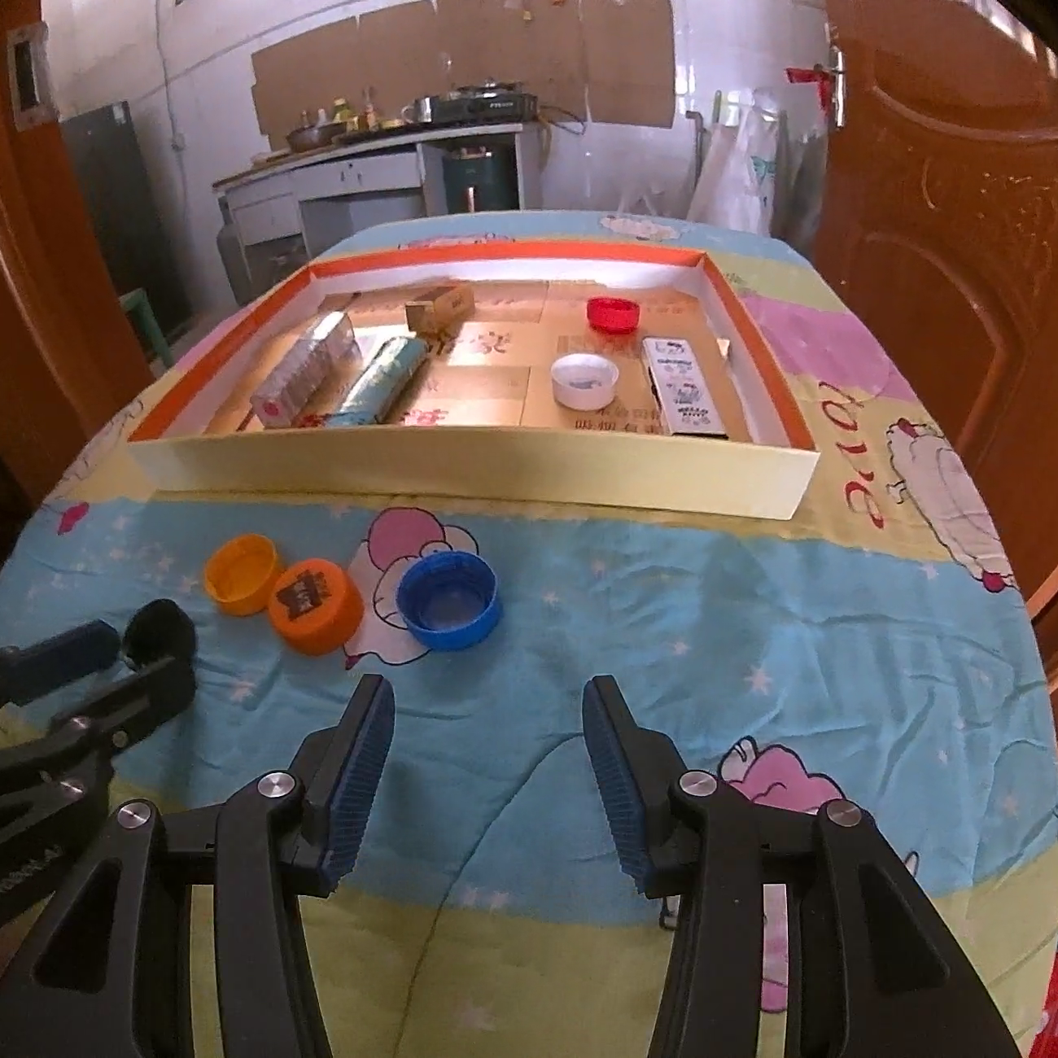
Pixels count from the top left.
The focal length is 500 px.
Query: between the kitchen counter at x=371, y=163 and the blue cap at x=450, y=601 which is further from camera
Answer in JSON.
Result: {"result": "kitchen counter"}
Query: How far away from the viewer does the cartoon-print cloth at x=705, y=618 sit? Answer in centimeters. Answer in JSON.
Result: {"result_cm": 15}
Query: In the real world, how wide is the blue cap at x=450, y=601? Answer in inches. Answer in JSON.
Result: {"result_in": 1}
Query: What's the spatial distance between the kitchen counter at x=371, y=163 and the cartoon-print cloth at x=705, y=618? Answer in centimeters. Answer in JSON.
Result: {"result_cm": 179}
